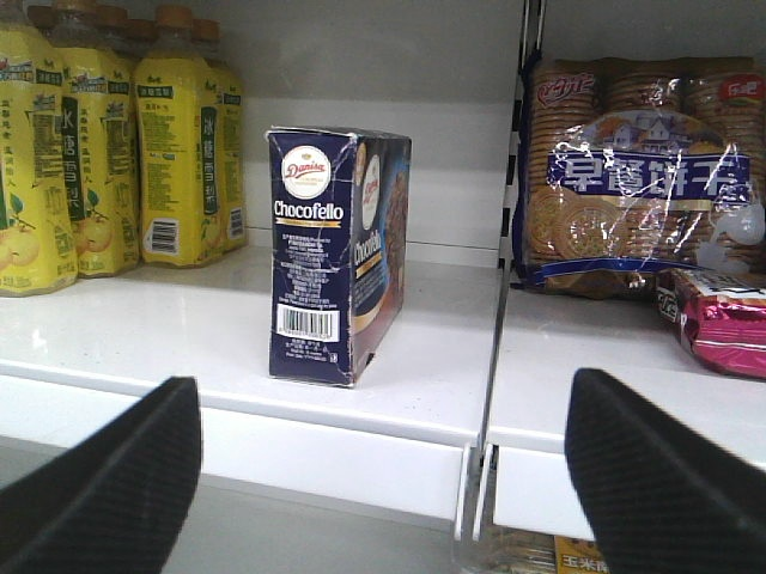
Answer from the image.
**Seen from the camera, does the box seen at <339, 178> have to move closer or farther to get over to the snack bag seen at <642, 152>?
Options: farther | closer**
farther

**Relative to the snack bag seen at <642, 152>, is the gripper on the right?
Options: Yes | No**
No

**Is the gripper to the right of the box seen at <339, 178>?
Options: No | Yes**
Yes

